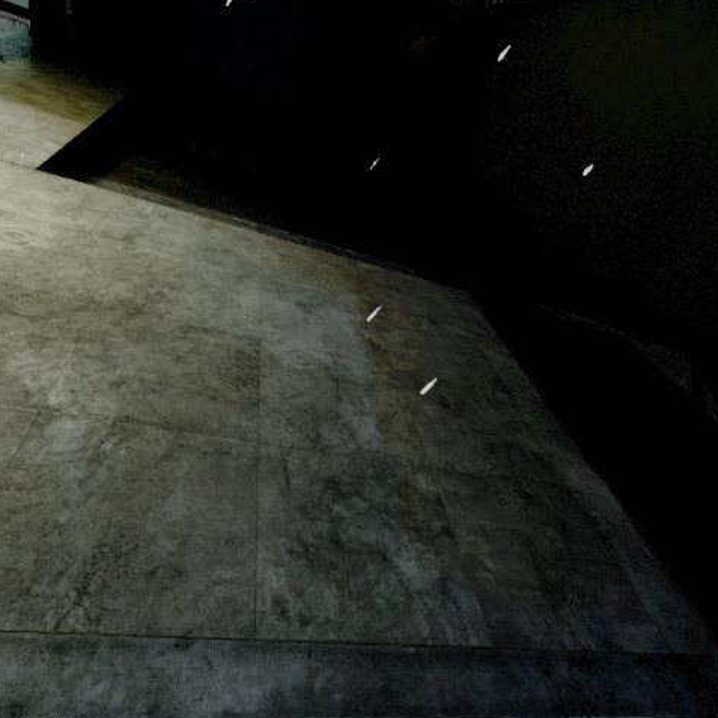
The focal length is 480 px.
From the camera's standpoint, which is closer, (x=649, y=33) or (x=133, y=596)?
(x=133, y=596)

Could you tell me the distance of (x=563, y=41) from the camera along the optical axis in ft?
20.8

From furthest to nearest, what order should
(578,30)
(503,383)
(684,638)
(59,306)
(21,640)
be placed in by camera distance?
(578,30), (503,383), (59,306), (684,638), (21,640)

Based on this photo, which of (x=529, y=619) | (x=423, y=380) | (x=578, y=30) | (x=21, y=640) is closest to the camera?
(x=21, y=640)

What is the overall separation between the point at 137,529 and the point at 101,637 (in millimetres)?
541

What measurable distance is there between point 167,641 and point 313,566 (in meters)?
0.79

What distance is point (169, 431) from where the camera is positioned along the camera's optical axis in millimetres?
2850

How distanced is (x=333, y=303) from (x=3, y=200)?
10.6ft

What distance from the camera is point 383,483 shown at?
3125 millimetres

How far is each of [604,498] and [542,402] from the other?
126cm

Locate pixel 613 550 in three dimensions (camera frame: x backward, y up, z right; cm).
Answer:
(-339, -137, 180)

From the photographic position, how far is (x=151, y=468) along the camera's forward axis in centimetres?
257

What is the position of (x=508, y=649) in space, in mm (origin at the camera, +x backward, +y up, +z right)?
(-2405, -1509, 771)

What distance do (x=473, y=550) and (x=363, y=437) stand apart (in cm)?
106

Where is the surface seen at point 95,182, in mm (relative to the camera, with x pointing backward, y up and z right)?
(-7271, 2593, -3928)

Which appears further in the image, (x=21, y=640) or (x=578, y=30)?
(x=578, y=30)

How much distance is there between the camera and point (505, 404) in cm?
463

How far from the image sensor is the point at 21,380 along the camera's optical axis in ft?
9.11

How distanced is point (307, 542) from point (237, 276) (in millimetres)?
3130

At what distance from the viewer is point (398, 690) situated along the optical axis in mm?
2023

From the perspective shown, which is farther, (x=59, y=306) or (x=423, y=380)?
(x=423, y=380)

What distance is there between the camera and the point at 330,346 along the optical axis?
14.4 feet

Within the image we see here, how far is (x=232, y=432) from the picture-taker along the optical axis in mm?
3029
